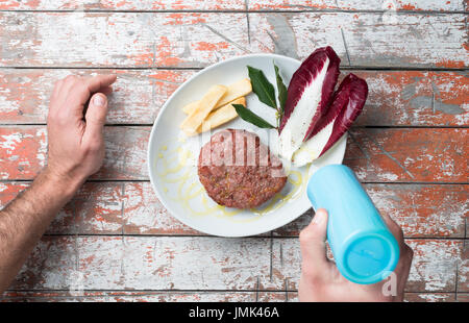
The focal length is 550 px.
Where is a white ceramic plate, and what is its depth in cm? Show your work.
Location: (186, 156)
Edge pixels: (219, 63), (229, 235)
Apparent size = √((229 − 219)² + (235 − 63)²) = 172 px
Actual size ≈ 25.1 cm
Distance from the camera = focal length × actual size / apparent size = 550 × 25.1 / 172 = 80.3 cm
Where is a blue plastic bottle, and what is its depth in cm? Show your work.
Location: (353, 225)
Edge pixels: (323, 167), (380, 279)
Apparent size = √((380 − 323)² + (279 − 167)²) = 126 px
Actual size ≈ 13.8 cm
Distance from the camera = focal length × actual size / apparent size = 550 × 13.8 / 126 = 60.2 cm
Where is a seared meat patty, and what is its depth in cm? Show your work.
Location: (239, 170)
Edge pixels: (201, 149), (279, 190)
Apparent size = √((279 − 201)² + (190 − 149)²) = 88 px
Actual size ≈ 12.3 cm
Distance from the camera = focal length × actual size / apparent size = 550 × 12.3 / 88 = 76.9 cm
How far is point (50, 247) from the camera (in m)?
0.831
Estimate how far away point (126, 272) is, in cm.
83.2
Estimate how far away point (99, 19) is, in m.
0.824
